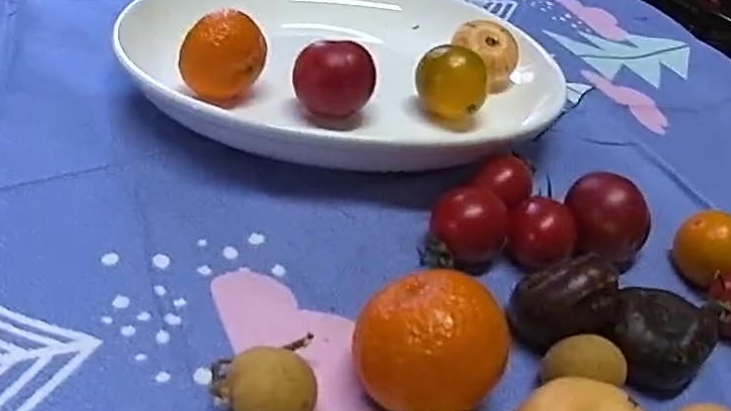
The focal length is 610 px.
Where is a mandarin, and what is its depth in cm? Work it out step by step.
Location: (433, 334)
Edge pixels: (352, 349), (509, 335)
Span in pixels = √((509 − 352)² + (349 − 335)²) = 158 px
Physical span ≈ 4.5 cm
Distance = focal length × physical span ÷ span in pixels = 610 × 4.5 ÷ 158 = 17.4 cm
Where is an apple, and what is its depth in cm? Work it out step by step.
Location: (334, 74)
Edge pixels: (292, 80), (374, 80)
Span in pixels = 374 − 292 = 82 px
Physical span ≈ 3.8 cm
Distance = focal length × physical span ÷ span in pixels = 610 × 3.8 ÷ 82 = 28.3 cm
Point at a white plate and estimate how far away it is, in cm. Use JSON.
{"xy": [295, 2], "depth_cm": 38.2}
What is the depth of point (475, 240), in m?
0.230
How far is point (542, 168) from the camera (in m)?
0.312
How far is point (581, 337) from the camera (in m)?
0.196
